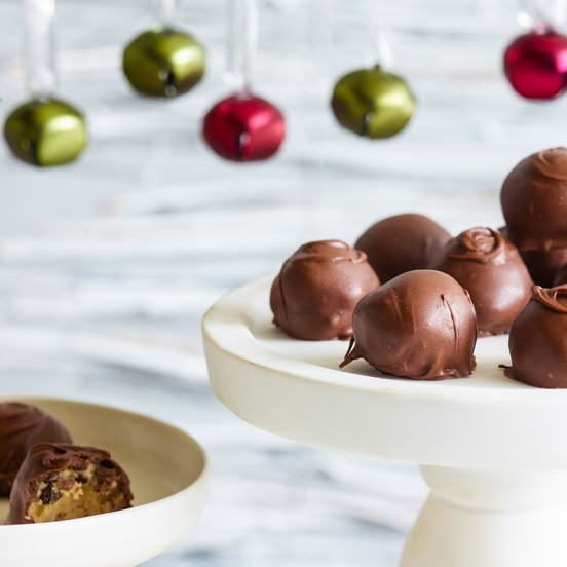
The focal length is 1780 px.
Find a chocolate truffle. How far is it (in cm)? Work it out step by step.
Location: (416, 328)
Opposite edges: (354, 330), (476, 326)
Size in pixels = √((476 - 354)² + (330 - 326)²) = 122 px
Physical size ≈ 3.5 cm
Depth = focal length · physical size / size in pixels = 1780 · 3.5 / 122 = 51.1 cm
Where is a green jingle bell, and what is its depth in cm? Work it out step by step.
Location: (373, 103)
Opposite edges: (333, 96), (414, 110)
Size in pixels = √((414 - 333)² + (110 - 96)²) = 82 px
Physical size ≈ 2.9 cm
Depth = focal length · physical size / size in pixels = 1780 · 2.9 / 82 = 63.0 cm
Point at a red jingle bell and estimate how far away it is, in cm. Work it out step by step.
Location: (243, 128)
Opposite edges: (202, 126), (285, 129)
Size in pixels = √((285 - 202)² + (129 - 126)²) = 83 px
Physical size ≈ 2.8 cm
Depth = focal length · physical size / size in pixels = 1780 · 2.8 / 83 = 60.0 cm
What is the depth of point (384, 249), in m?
0.588
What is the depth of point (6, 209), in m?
0.827
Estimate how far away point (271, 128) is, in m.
0.618
